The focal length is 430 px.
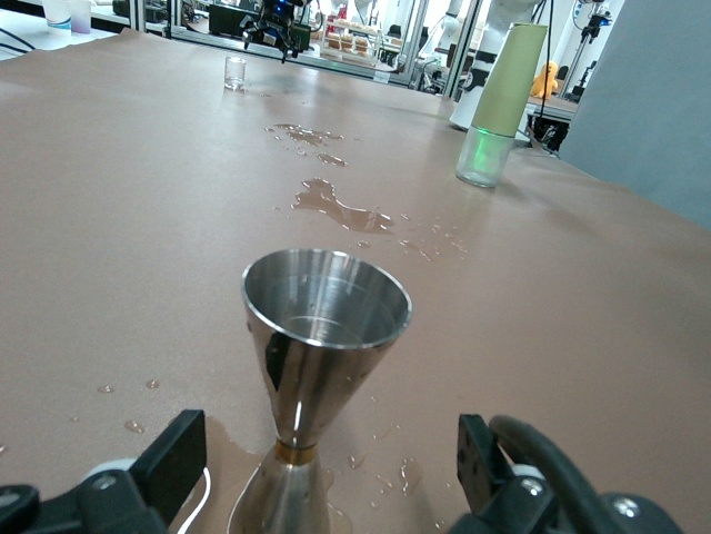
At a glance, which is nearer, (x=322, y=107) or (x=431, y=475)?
(x=431, y=475)

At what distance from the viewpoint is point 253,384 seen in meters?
0.240

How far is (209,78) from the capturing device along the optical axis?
102.3 cm

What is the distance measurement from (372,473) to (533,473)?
117 millimetres

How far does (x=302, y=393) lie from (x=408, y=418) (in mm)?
139

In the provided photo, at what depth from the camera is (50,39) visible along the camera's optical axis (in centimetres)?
104.7

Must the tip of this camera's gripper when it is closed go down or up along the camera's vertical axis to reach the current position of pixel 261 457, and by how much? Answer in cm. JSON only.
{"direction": "down", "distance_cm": 2.6}

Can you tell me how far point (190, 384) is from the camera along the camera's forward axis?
0.757ft

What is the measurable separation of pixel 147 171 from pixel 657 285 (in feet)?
1.916

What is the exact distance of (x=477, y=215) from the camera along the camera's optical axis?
0.566 meters

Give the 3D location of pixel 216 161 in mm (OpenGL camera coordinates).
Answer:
(-179, 137, -538)

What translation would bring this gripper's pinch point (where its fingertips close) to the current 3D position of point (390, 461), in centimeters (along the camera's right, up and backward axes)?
(2.6, -3.3, -5.1)

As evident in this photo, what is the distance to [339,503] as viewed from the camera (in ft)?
0.627

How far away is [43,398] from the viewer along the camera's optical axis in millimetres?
204

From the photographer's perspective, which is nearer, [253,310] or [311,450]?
[253,310]

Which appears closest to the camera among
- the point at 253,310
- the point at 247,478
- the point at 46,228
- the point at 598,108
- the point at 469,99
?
the point at 253,310

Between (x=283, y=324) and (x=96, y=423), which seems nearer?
(x=283, y=324)

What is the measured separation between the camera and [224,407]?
22.3 cm

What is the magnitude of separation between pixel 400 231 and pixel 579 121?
172.0 cm

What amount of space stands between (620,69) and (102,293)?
1.945 m

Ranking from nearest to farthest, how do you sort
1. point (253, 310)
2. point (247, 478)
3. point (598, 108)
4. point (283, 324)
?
point (253, 310) → point (283, 324) → point (247, 478) → point (598, 108)

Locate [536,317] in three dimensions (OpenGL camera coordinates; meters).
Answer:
(0.152, -0.039, -0.369)

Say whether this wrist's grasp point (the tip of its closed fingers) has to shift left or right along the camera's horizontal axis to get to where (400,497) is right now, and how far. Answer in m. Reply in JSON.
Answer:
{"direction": "right", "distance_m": 0.030}

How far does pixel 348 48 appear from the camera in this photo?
2377 mm

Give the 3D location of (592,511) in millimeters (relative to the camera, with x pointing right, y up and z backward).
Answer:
(48, -49, -88)

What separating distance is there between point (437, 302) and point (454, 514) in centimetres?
18.3

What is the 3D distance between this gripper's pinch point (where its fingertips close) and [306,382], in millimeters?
58
